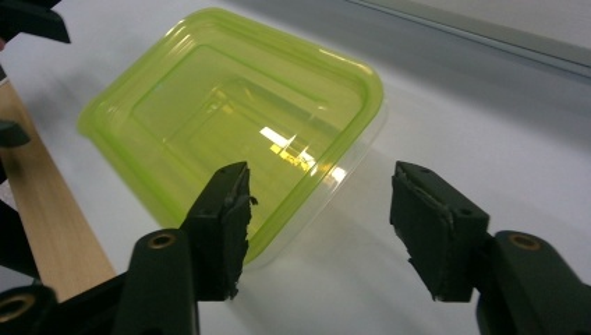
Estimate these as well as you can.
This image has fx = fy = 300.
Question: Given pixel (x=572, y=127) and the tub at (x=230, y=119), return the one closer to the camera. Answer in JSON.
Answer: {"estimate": "pixel (x=572, y=127)"}

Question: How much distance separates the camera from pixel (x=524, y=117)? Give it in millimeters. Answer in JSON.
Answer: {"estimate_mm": 155}

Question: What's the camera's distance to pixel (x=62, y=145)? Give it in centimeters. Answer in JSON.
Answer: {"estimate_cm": 25.5}

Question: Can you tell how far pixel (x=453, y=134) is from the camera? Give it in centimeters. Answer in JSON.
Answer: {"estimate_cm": 16.2}

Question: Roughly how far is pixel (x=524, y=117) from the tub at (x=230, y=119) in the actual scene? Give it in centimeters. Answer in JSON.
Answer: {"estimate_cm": 17.4}

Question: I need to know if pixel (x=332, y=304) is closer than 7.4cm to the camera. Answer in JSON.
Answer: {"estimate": false}

